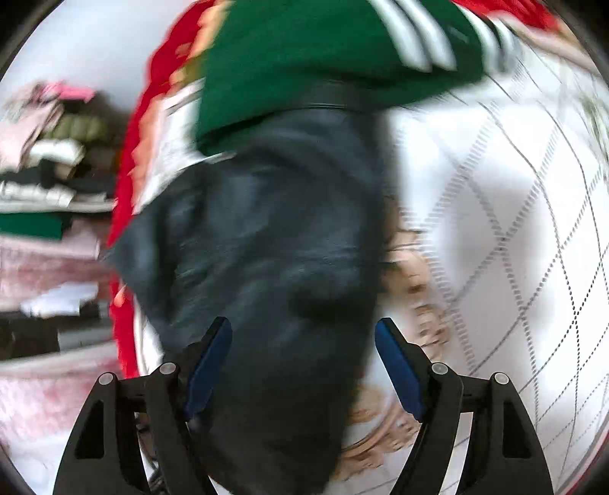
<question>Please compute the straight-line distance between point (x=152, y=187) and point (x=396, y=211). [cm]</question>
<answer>33.5 cm</answer>
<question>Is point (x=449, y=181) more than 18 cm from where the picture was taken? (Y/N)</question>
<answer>N</answer>
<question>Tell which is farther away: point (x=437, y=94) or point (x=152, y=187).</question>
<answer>Point (x=152, y=187)</answer>
